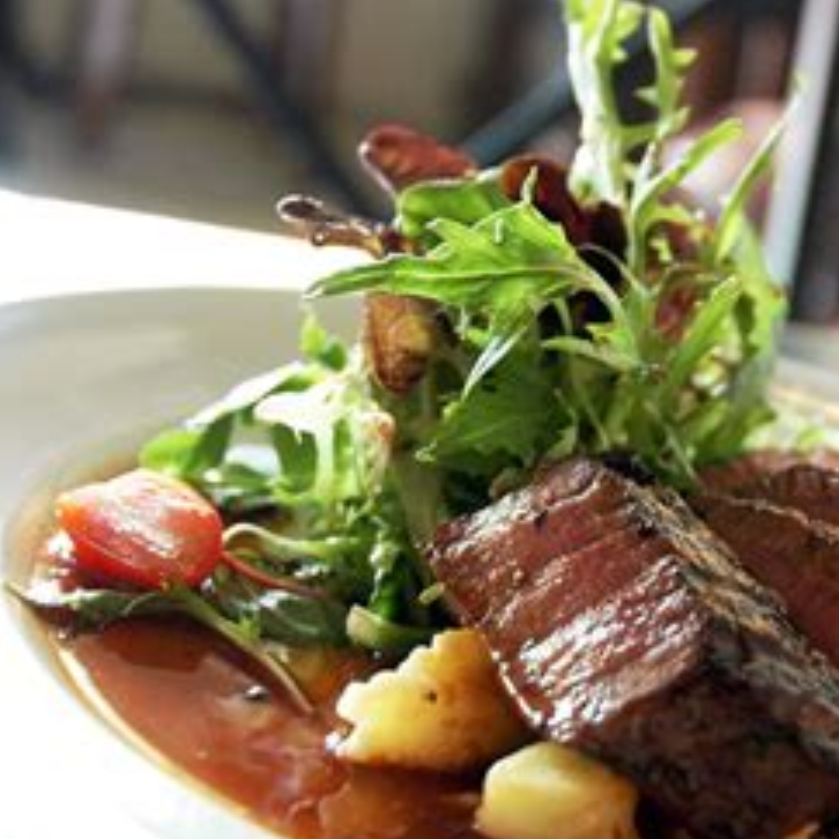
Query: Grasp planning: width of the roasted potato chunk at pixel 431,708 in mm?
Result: Side to side, the width of the roasted potato chunk at pixel 431,708 is about 27 mm.
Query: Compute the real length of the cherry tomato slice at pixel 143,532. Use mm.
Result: The overall length of the cherry tomato slice at pixel 143,532 works out to 28 mm.
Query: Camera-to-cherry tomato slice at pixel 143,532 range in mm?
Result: The cherry tomato slice at pixel 143,532 has a depth from the camera of 510 mm.
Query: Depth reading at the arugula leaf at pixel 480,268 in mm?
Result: In this image, the depth of the arugula leaf at pixel 480,268 is roughly 505 mm.
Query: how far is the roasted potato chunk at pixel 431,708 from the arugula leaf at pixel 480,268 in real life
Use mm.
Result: Straight-line distance, the arugula leaf at pixel 480,268 to the roasted potato chunk at pixel 431,708: 81 mm.
